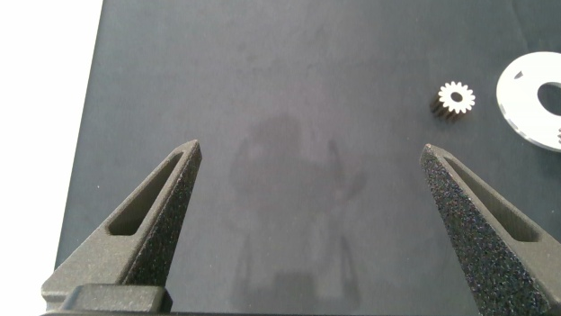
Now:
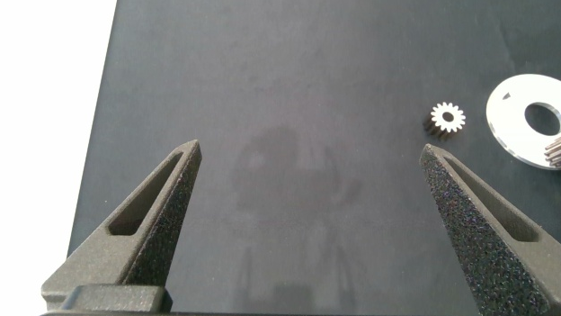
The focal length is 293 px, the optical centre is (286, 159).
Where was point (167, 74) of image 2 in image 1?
[161, 54]
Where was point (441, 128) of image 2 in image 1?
[449, 109]
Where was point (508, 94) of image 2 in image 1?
[520, 73]
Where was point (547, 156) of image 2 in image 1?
[560, 138]
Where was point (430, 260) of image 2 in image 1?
[436, 246]
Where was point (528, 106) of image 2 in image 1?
[541, 86]
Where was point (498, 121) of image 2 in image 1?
[509, 102]
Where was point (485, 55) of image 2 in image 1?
[495, 32]
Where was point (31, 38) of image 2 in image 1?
[16, 16]
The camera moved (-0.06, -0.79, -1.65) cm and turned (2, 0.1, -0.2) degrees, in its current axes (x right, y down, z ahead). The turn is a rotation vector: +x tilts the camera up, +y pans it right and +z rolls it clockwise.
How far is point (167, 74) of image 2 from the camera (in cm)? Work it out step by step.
Same point in image 1: (161, 54)
Lens distortion: small
Corrected for the turn = (161, 54) rotated by (-2, -0.1, 0.2) degrees = (162, 65)
Shift in y = 65 - 74 = -9 px, too small to triangulate
Depth ≈ 42.3 cm
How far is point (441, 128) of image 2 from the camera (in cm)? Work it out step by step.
Same point in image 1: (449, 109)
Lens distortion: small
Corrected for the turn = (449, 109) rotated by (-2, -0.1, 0.2) degrees = (448, 120)
Shift in y = 120 - 128 = -8 px, too small to triangulate
Depth ≈ 36.2 cm
